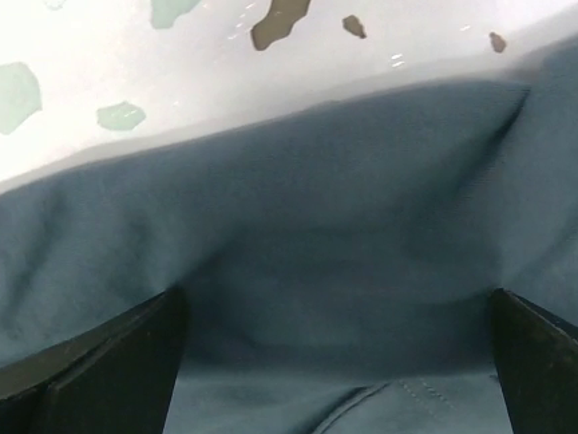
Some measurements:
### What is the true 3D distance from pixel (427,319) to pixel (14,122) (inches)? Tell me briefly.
I get 4.6 inches.

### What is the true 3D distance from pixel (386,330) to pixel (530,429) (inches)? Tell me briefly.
I get 1.8 inches.

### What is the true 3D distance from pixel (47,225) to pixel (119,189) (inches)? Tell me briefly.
I get 0.9 inches.

